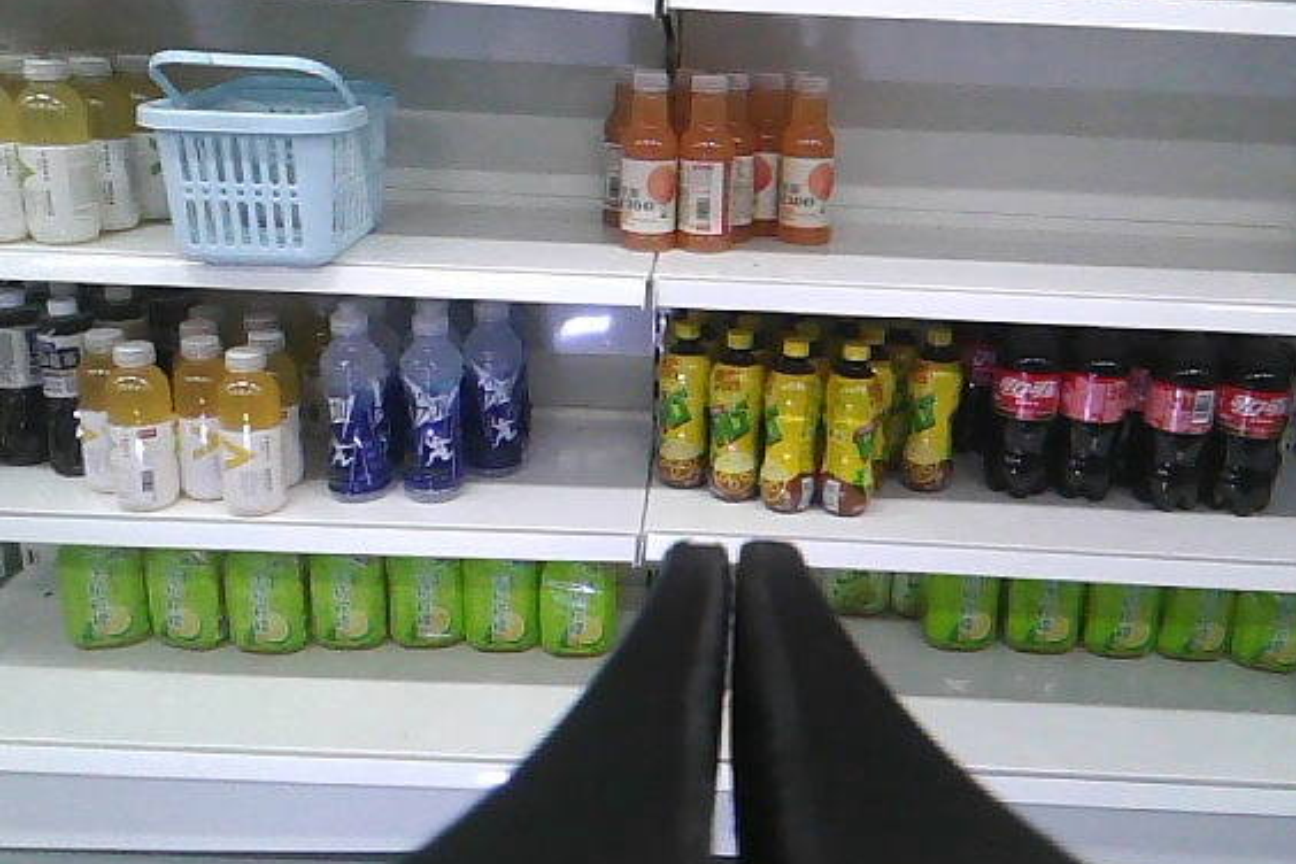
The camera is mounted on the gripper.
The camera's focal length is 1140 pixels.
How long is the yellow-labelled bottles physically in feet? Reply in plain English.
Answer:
Roughly 0.7 feet.
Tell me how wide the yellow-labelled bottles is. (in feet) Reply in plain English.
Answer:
My estimate is 0.2 feet.
